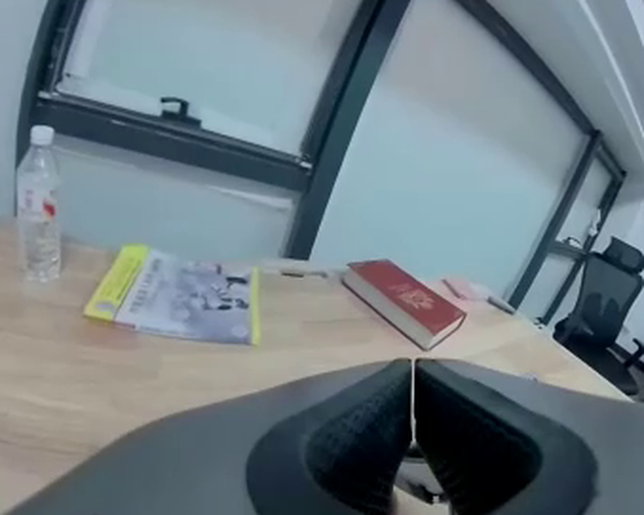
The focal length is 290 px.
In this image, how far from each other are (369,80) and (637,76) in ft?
5.07

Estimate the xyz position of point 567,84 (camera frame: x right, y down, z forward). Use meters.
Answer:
(1.265, -0.931, 0.983)

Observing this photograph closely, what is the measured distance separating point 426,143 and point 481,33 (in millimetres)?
552

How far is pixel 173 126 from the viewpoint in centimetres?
78.1

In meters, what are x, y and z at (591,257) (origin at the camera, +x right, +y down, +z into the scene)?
(1.775, 0.058, 1.375)

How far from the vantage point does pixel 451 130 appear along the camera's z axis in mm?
1053

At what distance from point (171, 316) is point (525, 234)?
6.340ft

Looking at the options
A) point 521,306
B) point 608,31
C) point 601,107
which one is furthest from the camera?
point 521,306

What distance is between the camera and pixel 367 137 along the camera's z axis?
3.248 feet

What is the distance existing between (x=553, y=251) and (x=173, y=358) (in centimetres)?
247.8

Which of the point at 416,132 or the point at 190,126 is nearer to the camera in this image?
the point at 190,126

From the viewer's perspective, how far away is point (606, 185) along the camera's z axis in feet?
5.51

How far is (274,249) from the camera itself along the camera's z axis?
1111 millimetres

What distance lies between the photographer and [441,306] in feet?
2.10

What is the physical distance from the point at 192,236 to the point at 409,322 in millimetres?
782

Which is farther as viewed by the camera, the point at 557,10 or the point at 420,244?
the point at 420,244

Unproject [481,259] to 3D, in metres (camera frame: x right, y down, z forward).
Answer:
(0.941, 0.031, 1.535)

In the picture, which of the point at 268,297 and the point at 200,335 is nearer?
the point at 200,335

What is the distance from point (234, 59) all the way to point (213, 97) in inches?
5.09

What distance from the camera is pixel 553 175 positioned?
1383 mm

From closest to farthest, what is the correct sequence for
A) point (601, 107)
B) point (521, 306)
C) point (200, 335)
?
point (200, 335) < point (601, 107) < point (521, 306)

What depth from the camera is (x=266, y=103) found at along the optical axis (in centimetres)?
85.4

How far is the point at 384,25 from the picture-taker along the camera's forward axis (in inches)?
27.99
